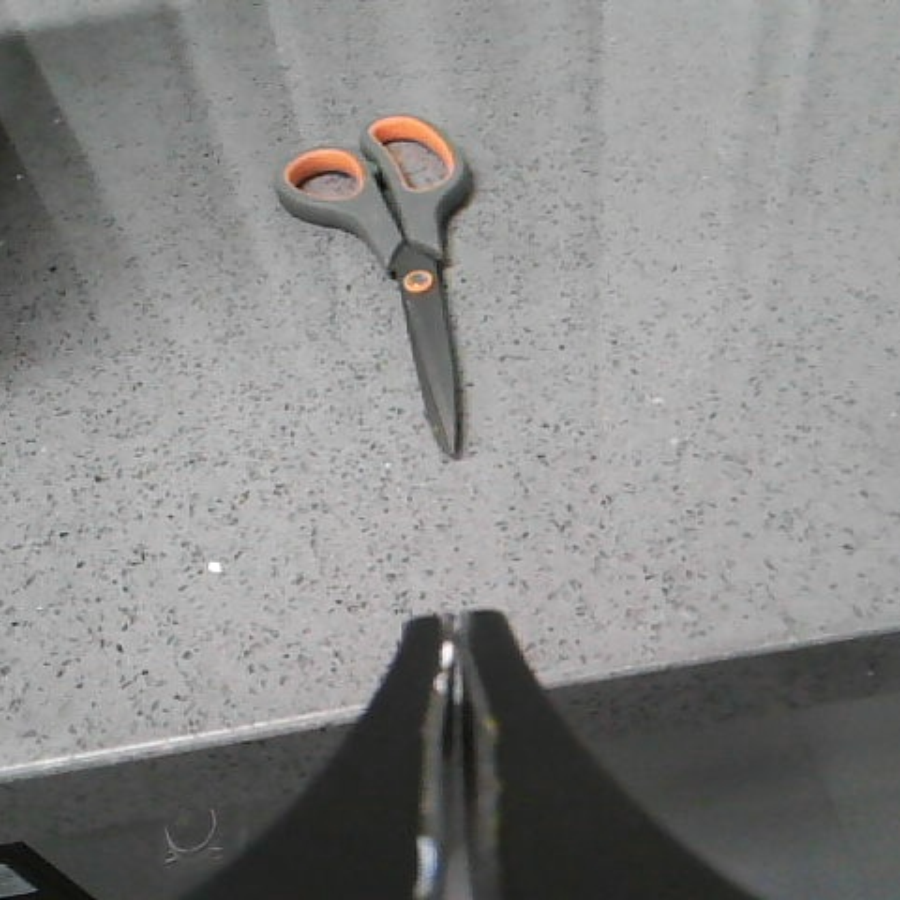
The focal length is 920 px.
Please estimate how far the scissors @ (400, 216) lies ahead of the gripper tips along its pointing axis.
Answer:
0.272 m
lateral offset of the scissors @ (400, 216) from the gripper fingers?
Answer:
Left 0.018 m
